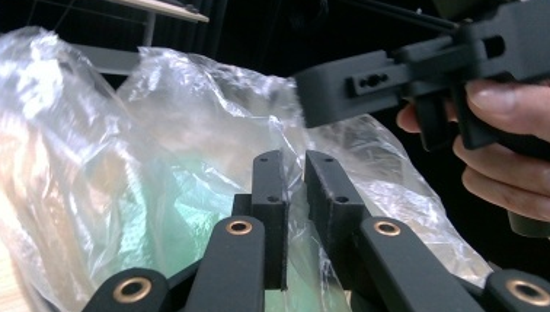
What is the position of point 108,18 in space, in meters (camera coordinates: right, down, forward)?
(-1.027, -0.847, 1.901)

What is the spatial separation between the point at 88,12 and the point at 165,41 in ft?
1.880

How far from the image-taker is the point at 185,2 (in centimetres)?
205.7

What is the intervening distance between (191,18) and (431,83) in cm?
185.0

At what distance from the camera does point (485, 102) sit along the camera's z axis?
14.6cm

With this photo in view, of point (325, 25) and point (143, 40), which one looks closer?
point (325, 25)

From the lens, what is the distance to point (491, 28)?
128 mm

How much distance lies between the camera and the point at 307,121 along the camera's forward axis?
0.140 m

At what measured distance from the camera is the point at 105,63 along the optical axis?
6.070 feet

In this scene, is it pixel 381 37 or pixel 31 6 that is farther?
pixel 31 6

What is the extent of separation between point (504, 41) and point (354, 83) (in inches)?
2.42

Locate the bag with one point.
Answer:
(102, 164)

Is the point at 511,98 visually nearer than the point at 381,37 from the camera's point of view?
Yes

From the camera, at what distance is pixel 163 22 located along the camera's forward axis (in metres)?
2.230

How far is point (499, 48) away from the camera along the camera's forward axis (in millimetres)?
132

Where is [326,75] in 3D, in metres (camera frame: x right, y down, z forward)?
(0.022, -0.034, 0.134)

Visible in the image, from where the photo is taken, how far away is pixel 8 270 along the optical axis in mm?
242

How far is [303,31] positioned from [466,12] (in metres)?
1.541
